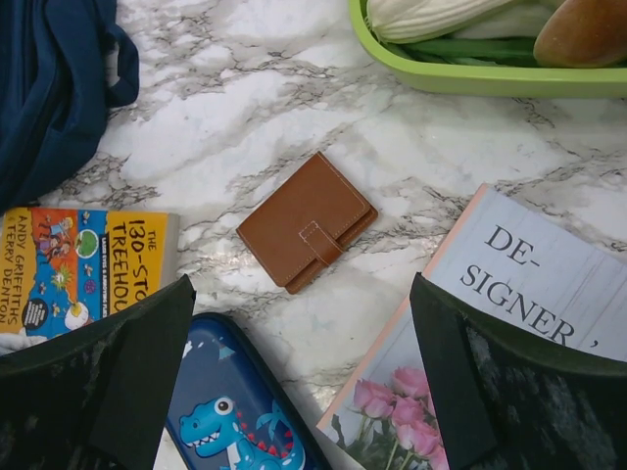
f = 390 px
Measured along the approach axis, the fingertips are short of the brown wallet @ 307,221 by 0.141 m.
